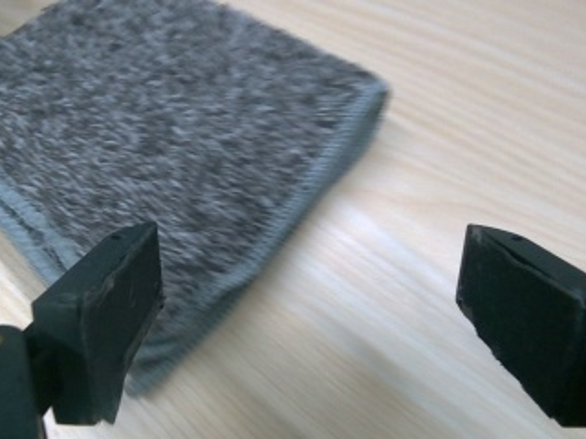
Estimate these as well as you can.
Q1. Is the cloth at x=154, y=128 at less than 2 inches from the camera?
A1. no

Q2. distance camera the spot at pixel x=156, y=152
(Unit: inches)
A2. 5.3 inches

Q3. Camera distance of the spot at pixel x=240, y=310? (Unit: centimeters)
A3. 13.0 centimeters

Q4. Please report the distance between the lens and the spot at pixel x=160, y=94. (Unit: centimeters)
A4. 14.5 centimeters

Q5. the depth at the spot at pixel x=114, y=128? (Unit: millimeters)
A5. 138 millimeters

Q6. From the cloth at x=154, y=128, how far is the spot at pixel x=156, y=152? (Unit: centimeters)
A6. 1.0 centimeters

